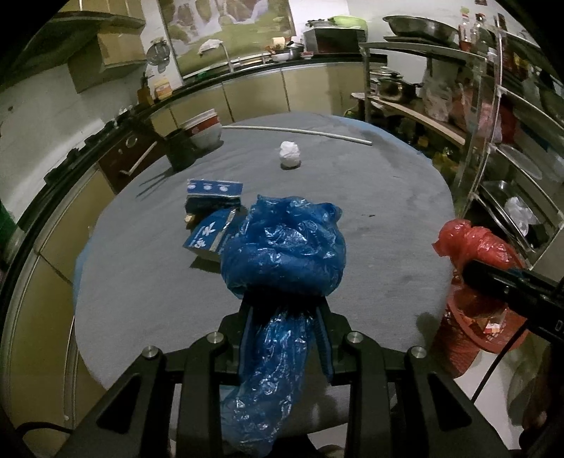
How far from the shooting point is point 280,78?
1.221 m

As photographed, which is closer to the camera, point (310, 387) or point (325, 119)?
point (310, 387)

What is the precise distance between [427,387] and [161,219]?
1.507 feet

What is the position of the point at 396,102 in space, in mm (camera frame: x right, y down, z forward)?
(526, -636, 733)

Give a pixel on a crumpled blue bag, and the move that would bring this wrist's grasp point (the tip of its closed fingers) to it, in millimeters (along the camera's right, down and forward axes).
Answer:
(283, 246), offset (1, -32, -33)

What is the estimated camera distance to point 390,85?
0.690m

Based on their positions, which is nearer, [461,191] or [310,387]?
[310,387]

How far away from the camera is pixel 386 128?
1.041m

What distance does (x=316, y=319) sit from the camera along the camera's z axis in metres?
0.097

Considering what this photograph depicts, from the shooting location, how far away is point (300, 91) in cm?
130.7

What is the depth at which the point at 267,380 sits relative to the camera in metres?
0.085

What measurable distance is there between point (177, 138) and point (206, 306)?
0.458 m

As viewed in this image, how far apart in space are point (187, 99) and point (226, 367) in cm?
171.7

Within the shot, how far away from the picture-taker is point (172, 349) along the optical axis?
8.41 inches

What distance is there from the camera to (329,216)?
0.363ft

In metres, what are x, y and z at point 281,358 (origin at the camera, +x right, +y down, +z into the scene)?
(0.000, 0.056, 0.092)

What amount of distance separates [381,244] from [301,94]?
5.007 feet

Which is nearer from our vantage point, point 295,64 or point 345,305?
point 345,305
